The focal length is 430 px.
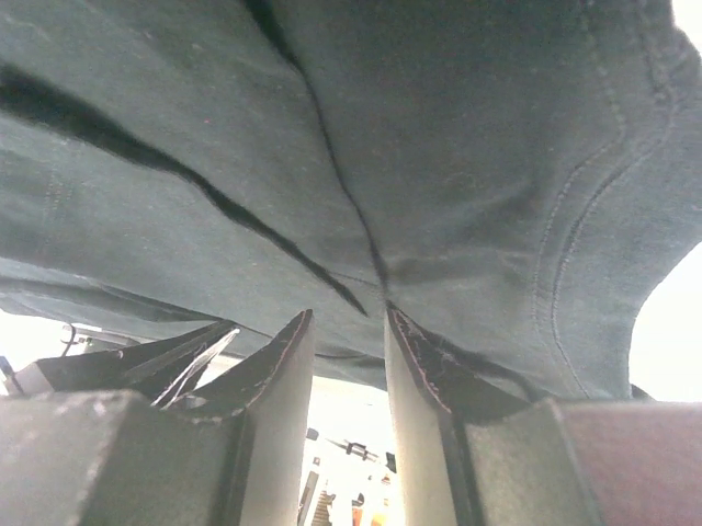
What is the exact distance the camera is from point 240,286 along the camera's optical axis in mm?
191

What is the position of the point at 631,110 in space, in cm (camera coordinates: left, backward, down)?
(-4.5, -6.8, -2.6)

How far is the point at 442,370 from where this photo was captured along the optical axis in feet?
0.304

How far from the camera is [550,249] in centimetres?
10.6

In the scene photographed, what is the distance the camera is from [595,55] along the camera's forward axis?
0.203 feet

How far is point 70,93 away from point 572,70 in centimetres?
11.0

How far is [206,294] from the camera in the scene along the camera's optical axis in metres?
0.214

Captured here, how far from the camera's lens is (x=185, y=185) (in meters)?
0.124

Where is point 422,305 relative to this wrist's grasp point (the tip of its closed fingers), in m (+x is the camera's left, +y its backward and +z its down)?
(-0.028, -0.010, -0.004)

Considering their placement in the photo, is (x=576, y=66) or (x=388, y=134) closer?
(x=576, y=66)

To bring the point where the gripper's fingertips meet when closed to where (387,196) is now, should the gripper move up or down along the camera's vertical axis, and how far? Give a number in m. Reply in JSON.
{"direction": "up", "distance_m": 0.036}

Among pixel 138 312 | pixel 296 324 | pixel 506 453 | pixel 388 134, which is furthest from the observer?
pixel 138 312

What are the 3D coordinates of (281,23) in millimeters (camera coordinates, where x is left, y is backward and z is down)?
(12, -71, -41)

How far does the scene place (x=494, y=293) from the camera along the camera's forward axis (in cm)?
13.7

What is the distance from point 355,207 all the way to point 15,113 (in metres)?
0.087

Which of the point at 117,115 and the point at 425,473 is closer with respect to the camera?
the point at 425,473

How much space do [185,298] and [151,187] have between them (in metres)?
0.106

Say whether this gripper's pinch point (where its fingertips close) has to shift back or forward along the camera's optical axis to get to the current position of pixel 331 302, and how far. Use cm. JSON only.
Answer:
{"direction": "forward", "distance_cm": 2.8}

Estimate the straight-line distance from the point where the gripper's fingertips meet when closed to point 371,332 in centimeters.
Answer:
5.2

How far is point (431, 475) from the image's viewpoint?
64 mm

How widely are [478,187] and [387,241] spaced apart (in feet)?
0.124

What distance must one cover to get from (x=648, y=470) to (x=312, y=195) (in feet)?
0.327

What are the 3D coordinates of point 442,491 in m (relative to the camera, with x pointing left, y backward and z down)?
(-0.013, -0.061, 0.032)

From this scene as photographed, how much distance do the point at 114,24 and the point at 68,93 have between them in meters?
0.034

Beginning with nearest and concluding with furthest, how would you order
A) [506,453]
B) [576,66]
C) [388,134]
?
[506,453], [576,66], [388,134]

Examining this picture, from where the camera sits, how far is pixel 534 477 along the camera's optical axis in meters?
0.036

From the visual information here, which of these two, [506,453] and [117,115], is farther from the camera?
[117,115]
